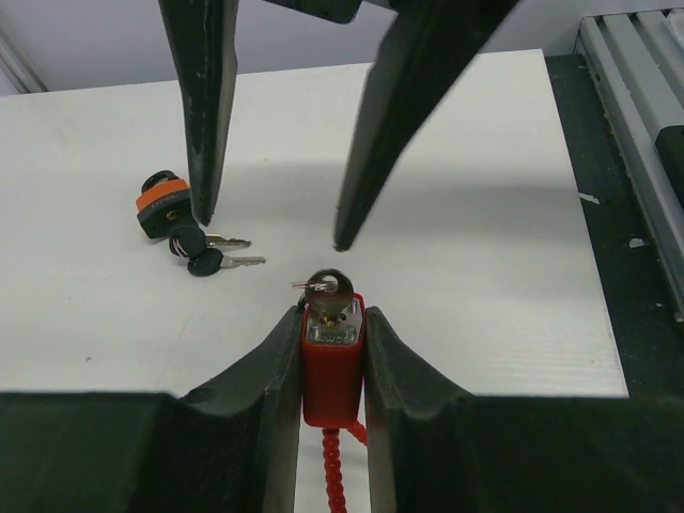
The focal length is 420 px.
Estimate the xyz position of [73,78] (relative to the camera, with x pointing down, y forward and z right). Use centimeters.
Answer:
(-26.6, 59.7, -39.4)

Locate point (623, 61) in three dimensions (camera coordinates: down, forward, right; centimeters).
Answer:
(-17.8, 36.5, 24.8)

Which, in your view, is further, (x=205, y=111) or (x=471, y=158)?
(x=471, y=158)

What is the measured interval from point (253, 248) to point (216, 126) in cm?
18.2

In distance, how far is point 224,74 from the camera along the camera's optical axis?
110 millimetres

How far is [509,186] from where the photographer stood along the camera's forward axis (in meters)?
0.29

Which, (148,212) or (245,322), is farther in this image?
(148,212)

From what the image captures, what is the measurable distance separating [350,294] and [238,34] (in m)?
0.49

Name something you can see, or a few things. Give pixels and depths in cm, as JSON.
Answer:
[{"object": "key", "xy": [328, 286], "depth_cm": 12.6}, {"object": "red padlock", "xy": [332, 374], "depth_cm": 11.8}]

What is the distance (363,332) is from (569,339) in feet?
0.46

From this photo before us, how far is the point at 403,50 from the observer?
0.10 metres

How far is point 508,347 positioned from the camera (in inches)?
8.36

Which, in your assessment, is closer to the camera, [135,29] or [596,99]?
[596,99]

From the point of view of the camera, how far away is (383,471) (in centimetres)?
8.1

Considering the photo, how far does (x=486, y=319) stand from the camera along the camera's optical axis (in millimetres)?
225

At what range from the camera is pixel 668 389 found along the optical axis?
0.20m

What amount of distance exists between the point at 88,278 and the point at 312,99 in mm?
261

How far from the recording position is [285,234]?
29.5cm
